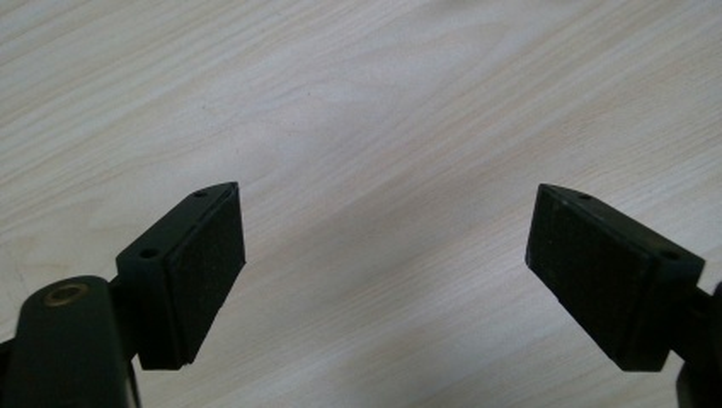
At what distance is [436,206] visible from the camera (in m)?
0.169

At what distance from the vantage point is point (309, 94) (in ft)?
0.578

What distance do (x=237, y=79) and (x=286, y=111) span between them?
30 millimetres

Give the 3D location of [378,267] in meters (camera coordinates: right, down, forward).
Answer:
(0.008, 0.029, 0.169)

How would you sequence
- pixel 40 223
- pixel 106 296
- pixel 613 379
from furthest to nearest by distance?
pixel 40 223 > pixel 613 379 > pixel 106 296

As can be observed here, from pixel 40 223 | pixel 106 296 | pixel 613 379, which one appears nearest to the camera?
pixel 106 296

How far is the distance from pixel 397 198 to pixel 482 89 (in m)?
0.064

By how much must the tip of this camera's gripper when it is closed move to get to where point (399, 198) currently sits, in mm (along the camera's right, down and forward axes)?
(8, -5, 59)

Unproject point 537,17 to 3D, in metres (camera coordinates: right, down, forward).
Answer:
(0.082, -0.087, 0.172)

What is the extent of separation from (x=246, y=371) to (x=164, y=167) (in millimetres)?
105

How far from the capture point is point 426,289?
0.167m

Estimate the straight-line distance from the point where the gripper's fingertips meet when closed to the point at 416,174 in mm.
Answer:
63

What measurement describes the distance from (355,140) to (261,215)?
0.056 m

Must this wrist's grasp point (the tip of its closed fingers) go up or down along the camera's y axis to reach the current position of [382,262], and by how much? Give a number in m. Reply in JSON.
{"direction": "down", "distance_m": 0.025}

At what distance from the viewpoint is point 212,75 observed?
0.590 ft

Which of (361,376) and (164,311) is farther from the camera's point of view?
(361,376)

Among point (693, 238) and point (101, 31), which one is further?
point (101, 31)

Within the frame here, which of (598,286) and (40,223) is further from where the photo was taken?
(40,223)

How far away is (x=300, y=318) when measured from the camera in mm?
170

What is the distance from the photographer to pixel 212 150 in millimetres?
178

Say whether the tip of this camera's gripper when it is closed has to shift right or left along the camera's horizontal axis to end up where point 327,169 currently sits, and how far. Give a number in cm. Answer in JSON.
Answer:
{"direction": "left", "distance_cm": 2.6}

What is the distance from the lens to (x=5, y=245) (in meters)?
0.182

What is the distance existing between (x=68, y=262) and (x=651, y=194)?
10.81 inches

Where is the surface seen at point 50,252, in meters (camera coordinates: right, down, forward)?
(-0.153, 0.024, 0.180)

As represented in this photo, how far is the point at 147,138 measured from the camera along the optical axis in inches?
7.09

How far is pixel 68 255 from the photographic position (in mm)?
179
